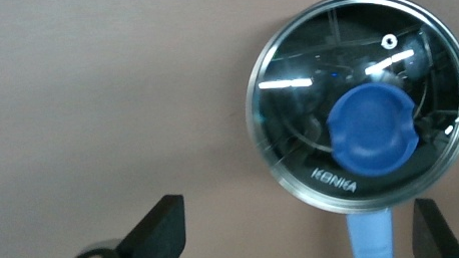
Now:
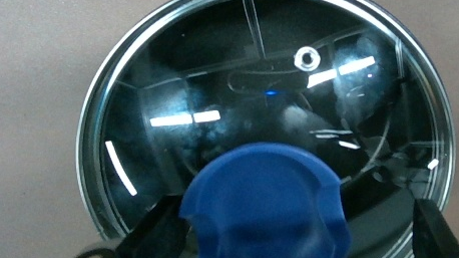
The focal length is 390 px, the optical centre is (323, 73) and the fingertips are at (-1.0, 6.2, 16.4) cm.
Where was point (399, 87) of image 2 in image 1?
[430, 72]
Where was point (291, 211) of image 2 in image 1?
[384, 121]
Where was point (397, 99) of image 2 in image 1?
[429, 80]
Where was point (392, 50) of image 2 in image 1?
[437, 39]
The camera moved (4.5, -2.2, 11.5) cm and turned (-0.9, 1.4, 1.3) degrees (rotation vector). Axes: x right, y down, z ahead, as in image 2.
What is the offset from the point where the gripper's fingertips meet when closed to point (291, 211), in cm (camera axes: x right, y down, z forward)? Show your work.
In image 1: (384, 121)
Lens distortion: small
Corrected for the turn = (384, 121) rotated by (0.9, -1.4, -1.3) degrees = (375, 113)
Shift in y = 113 - 211 = -98 px
Pixels from centre = 113 - 73 = 40 px
Depth = (focal length * move down - pixels from centre * move ahead) / shift = (390 * (-2.2) - 40 * 11.5) / (-98) = (-858 - 460) / (-98) = -1318 / (-98) = 13.4 cm
Right of the camera = (x - centre x) * depth / focal length = (291 - 323) * 13.4 / 390 = -1.1 cm
Down from the camera = (y - centre y) * depth / focal length = (211 - 73) * 13.4 / 390 = 4.7 cm
From the fingertips = (right, down, depth) - fingertips = (-1.1, 4.7, 13.4) - (-1.0, 6.2, 16.4) = (-0.1, -1.5, -3.0) cm
Between the fingers? maybe
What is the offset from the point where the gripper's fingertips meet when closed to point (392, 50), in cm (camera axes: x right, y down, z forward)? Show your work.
In image 1: (437, 39)
Lens distortion: small
Corrected for the turn = (437, 39) rotated by (0.9, -1.4, -1.3) degrees = (426, 31)
Shift in x = 426 - 392 = 34 px
Pixels from centre = 426 - 323 = 103 px
Depth = (focal length * move right - pixels from centre * move ahead) / shift = (390 * 4.5 - 103 * 11.5) / 34 = (1755 - 1184.5) / 34 = 570.5 / 34 = 16.8 cm
Right of the camera = (x - centre x) * depth / focal length = (392 - 323) * 16.8 / 390 = 3.0 cm
Down from the camera = (y - centre y) * depth / focal length = (50 - 73) * 16.8 / 390 = -1.0 cm
From the fingertips = (right, down, depth) - fingertips = (3.0, -1.0, 16.8) - (-1.0, 6.2, 16.4) = (4.0, -7.2, 0.4) cm
Between the fingers? no
